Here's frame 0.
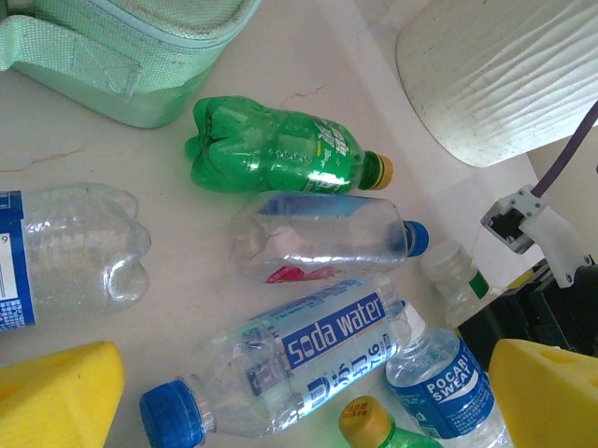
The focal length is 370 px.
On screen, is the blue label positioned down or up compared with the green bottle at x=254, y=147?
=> Down
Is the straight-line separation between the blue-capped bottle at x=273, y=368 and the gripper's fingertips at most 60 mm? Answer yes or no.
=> No
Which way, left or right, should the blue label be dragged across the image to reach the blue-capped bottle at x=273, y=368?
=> Left
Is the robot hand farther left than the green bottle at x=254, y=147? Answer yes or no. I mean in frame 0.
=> No
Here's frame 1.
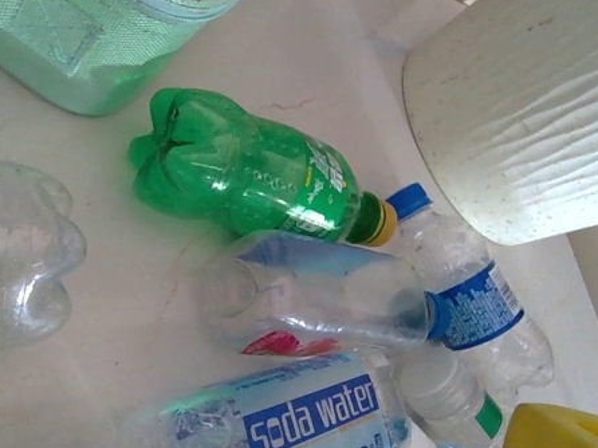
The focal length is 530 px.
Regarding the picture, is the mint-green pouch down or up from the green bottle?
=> Up
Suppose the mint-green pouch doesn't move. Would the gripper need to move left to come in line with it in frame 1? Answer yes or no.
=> Yes
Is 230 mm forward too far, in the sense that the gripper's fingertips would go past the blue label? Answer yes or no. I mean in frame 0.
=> Yes
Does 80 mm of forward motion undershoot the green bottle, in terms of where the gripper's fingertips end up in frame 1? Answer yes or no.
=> Yes
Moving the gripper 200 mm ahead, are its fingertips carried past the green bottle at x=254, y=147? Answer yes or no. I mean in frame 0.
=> Yes
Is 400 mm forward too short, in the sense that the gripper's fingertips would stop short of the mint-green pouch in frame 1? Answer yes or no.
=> No
